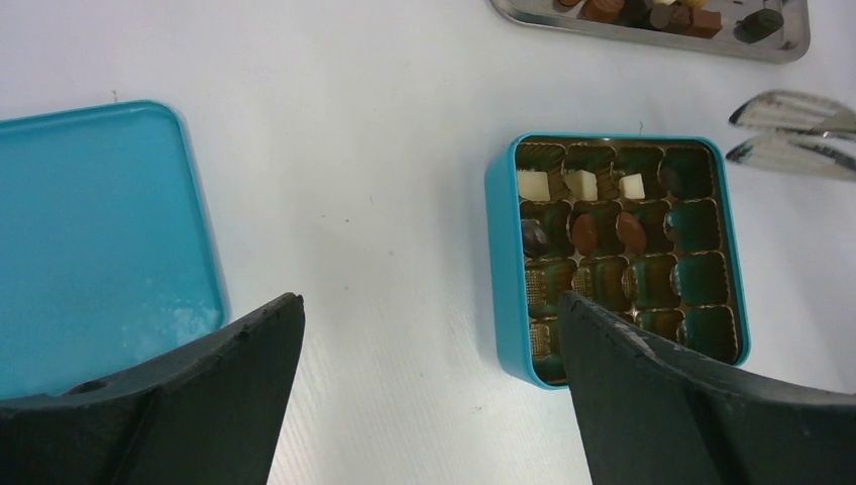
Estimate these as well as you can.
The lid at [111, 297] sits 26.8 centimeters from the gripper's fingertips.
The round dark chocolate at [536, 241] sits 21.2 centimeters from the gripper's fingertips.
